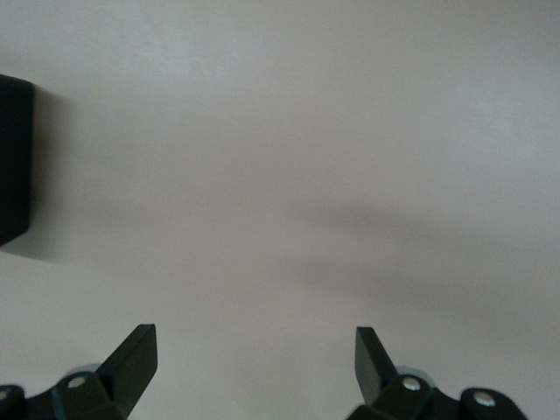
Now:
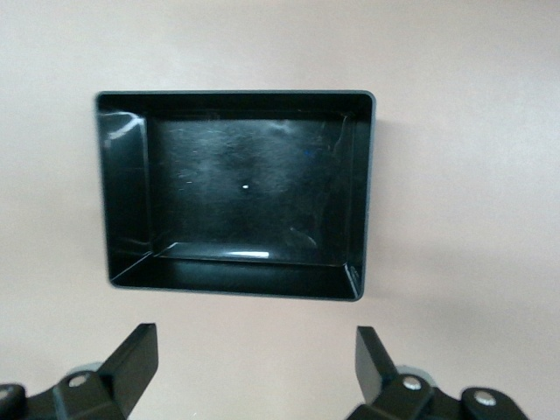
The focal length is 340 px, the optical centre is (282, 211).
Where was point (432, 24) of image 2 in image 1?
[509, 24]
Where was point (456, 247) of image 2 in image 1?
[504, 248]
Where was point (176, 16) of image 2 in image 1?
out of view
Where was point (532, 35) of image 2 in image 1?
out of view
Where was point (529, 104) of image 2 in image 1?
out of view
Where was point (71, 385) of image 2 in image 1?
on the gripper
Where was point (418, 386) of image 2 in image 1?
on the gripper
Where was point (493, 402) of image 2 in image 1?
on the gripper
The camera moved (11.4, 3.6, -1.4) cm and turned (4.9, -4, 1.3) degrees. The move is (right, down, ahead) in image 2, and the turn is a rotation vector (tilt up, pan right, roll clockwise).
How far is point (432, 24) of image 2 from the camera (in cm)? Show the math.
Match in image 1: (509, 24)
Lens distortion: small
With the camera's turn undone = (509, 24) rotated by (-4.9, 4, -1.3) degrees = (530, 47)
Parallax in x = 530 - 432 = 98 px
Pixels from centre = 530 - 282 = 248 px
Depth = (focal length * move right - pixels from centre * move ahead) / parallax = (340 * 11.4 - 248 * (-1.4)) / 98 = (3876 - (-347.2)) / 98 = 4223.2 / 98 = 43.1 cm
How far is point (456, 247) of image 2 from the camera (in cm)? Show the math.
Match in image 1: (504, 248)
Lens distortion: small
With the camera's turn undone = (504, 248) rotated by (-4.9, 4, -1.3) degrees = (544, 275)
Parallax in x = 544 - 456 = 88 px
Pixels from centre = 544 - 282 = 262 px
Depth = (focal length * move right - pixels from centre * move ahead) / parallax = (340 * 11.4 - 262 * (-1.4)) / 88 = (3876 - (-366.8)) / 88 = 4242.8 / 88 = 48.2 cm
